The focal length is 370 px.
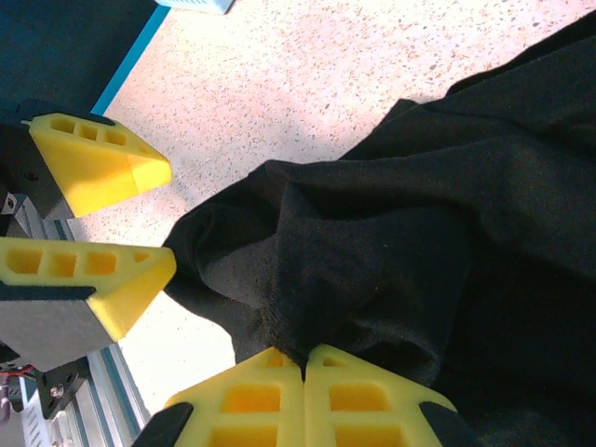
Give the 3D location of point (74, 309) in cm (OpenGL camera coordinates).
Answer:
(-7.6, -2.8, -12.2)

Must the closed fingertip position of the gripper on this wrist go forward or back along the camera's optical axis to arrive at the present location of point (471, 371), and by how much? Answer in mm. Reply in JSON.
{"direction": "forward", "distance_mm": 69}

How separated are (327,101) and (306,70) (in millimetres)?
49

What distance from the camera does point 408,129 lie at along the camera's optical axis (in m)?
0.21

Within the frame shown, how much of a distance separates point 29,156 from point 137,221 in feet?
0.81

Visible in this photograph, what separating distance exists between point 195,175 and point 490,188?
0.29 meters

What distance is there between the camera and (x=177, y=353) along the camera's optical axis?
0.31 m

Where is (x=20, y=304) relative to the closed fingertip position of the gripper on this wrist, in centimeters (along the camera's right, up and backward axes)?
(-8.9, 1.0, -2.0)

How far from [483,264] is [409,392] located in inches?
4.78

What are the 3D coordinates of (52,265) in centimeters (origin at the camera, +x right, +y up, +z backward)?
(-8.6, -1.3, -12.6)

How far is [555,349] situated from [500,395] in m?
0.03

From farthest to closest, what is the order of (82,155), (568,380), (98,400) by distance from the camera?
(98,400), (82,155), (568,380)

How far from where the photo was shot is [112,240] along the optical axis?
42.5 centimetres

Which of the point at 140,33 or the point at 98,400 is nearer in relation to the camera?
the point at 98,400

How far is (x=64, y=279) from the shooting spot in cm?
12.3

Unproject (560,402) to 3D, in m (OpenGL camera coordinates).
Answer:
(0.105, -0.071, -0.145)

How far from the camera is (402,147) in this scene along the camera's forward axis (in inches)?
8.28

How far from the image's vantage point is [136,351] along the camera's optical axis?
1.110 ft

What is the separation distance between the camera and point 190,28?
0.48m

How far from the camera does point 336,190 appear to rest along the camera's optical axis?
0.538ft

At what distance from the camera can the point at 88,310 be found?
4.88 inches

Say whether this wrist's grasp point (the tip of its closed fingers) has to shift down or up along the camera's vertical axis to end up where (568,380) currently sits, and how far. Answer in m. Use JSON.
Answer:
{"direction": "down", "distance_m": 0.028}

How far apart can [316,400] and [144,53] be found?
0.61 metres

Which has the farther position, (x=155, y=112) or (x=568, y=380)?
(x=155, y=112)

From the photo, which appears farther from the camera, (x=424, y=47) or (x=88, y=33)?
(x=88, y=33)

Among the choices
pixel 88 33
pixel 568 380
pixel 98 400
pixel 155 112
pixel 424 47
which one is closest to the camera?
pixel 568 380

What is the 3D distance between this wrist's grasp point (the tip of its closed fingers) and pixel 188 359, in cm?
23.7
